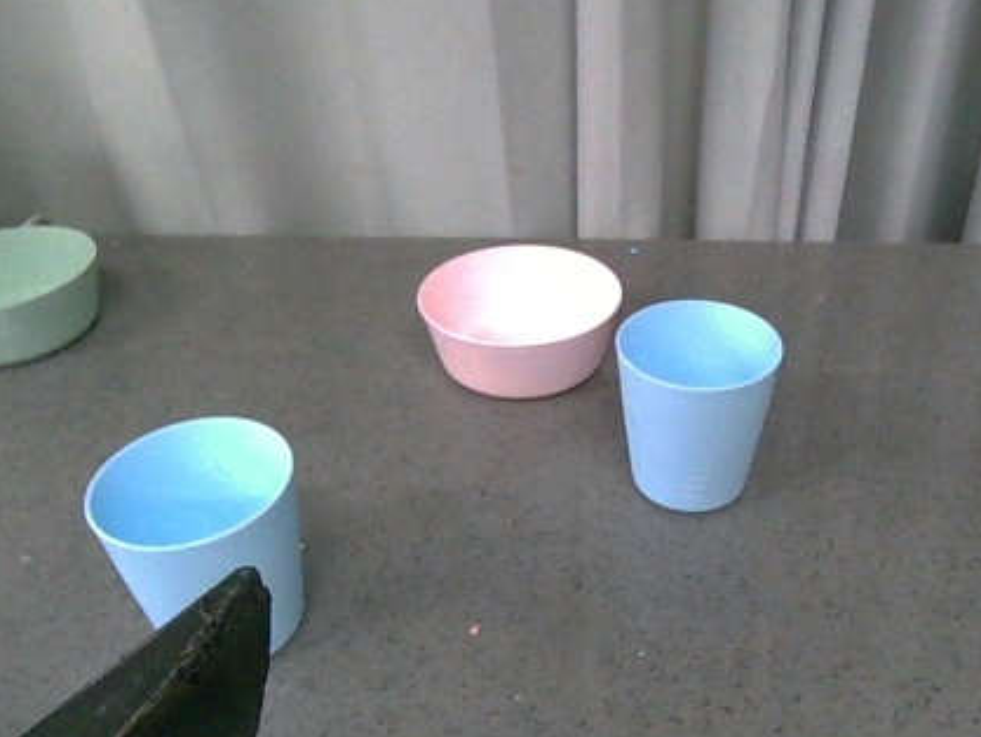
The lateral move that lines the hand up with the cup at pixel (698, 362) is 0.053 m to the right.
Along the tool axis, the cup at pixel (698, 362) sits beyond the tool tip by 0.340 m.
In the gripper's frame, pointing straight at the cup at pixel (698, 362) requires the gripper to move down.
